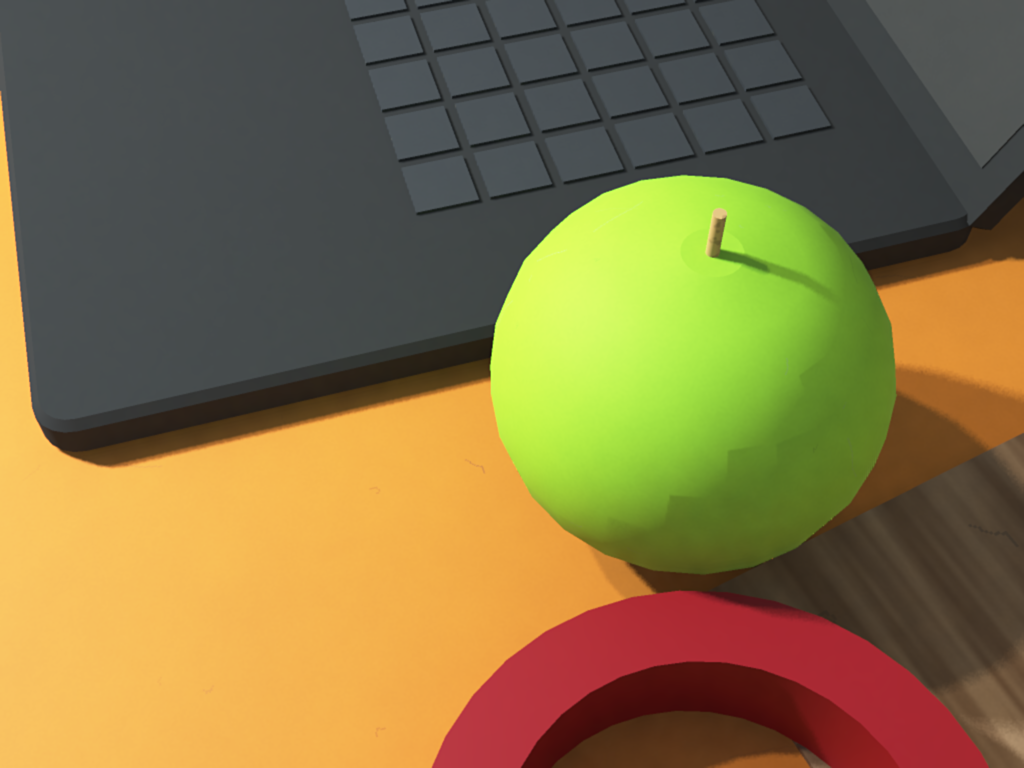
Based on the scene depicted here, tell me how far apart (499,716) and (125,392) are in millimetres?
117

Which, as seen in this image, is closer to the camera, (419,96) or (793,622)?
(793,622)

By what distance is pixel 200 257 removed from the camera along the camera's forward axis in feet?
1.054

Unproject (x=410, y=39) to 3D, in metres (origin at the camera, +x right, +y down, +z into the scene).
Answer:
(-0.028, -0.095, 0.366)

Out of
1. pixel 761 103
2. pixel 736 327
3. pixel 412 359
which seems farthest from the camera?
pixel 761 103

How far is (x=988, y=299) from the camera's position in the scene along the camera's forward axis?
330 millimetres

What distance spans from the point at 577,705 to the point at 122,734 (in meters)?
0.092

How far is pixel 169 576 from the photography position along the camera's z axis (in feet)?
0.934

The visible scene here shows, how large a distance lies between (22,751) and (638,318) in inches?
5.82

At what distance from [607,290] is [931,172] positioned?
139 mm

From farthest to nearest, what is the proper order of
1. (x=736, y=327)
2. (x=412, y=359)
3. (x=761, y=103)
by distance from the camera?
(x=761, y=103) → (x=412, y=359) → (x=736, y=327)

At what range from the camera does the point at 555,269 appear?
0.816 ft

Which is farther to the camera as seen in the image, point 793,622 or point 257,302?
point 257,302

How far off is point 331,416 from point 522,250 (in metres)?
0.061

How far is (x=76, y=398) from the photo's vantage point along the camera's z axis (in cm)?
29.7

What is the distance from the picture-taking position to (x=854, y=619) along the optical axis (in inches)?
10.94

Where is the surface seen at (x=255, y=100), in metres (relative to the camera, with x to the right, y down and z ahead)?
(-0.068, -0.075, 0.353)

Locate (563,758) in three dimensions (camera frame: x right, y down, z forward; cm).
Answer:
(1.0, 7.4, 26.2)

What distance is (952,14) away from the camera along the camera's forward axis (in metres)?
0.339

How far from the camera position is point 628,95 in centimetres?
35.3

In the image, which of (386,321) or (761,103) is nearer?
(386,321)

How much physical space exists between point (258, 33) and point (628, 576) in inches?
7.38

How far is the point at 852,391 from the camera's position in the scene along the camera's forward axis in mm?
238
